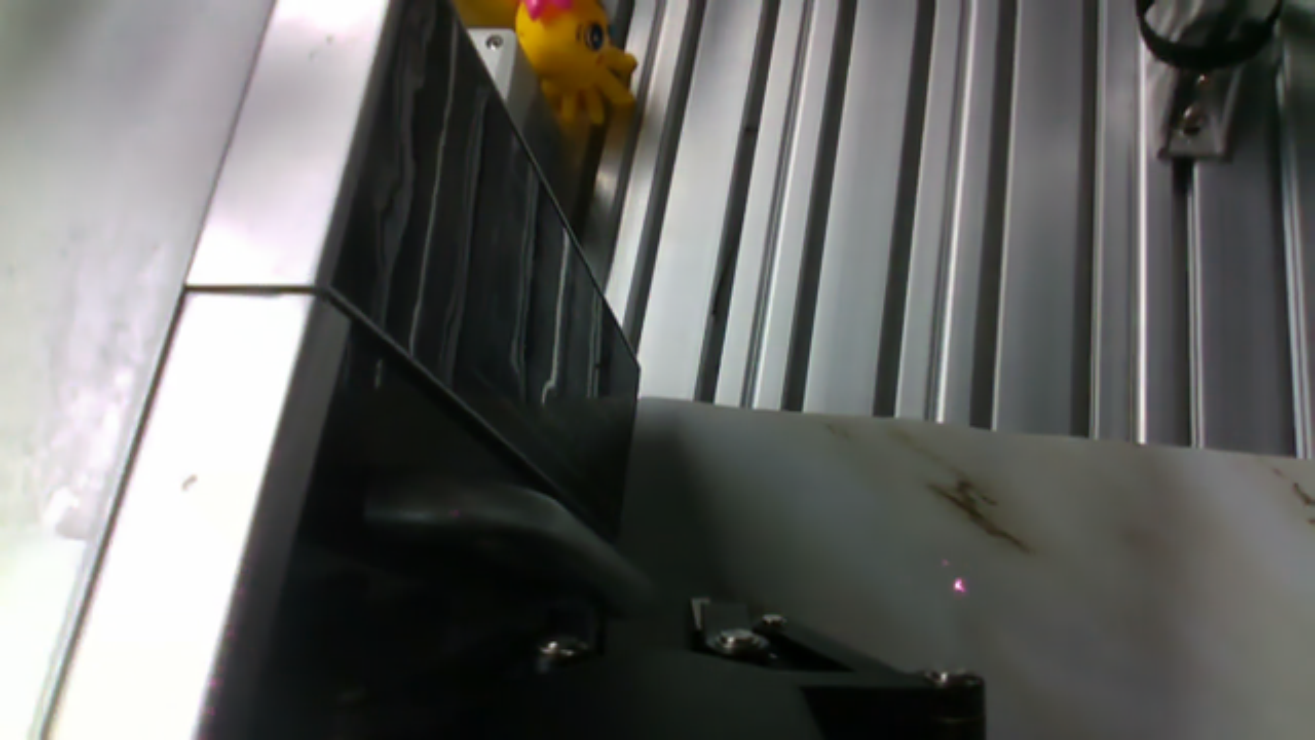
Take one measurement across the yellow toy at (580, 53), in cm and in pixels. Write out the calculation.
Real size ≈ 4.0 cm
Opposite edges: (537, 75), (609, 39)
Size in the image = √((609 − 537)² + (75 − 39)²) = 80 px
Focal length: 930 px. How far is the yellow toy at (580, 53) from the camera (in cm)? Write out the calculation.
Depth = focal length × real size ÷ size in the image = 930 × 4.0 ÷ 80 = 46.5 cm
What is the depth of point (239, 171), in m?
0.166
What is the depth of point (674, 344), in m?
0.436
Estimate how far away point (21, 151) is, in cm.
17.4
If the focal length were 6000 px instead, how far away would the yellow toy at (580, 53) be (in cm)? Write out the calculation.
Depth = focal length × real size ÷ size in the image = 6000 × 4.0 ÷ 80 = 300.0 cm
